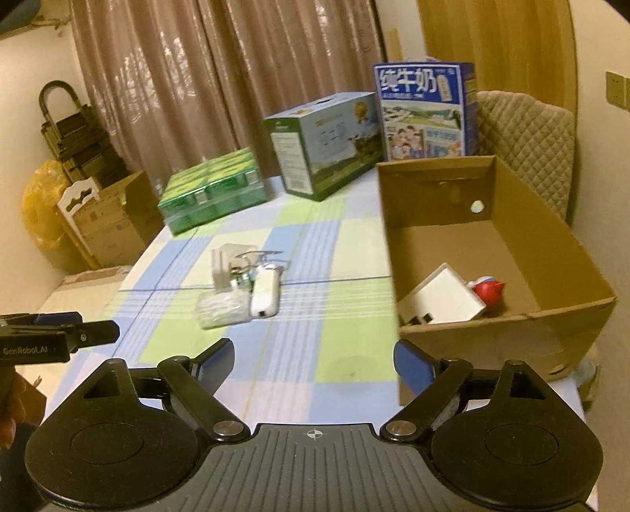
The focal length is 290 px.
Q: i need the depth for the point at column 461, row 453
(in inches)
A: 1.8 inches
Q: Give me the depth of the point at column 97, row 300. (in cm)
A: 107.8 centimetres
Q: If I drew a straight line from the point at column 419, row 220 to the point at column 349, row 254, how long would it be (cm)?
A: 14.2 centimetres
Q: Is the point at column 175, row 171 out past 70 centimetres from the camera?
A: yes
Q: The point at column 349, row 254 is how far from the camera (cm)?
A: 49.3 centimetres
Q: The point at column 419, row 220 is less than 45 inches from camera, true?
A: yes
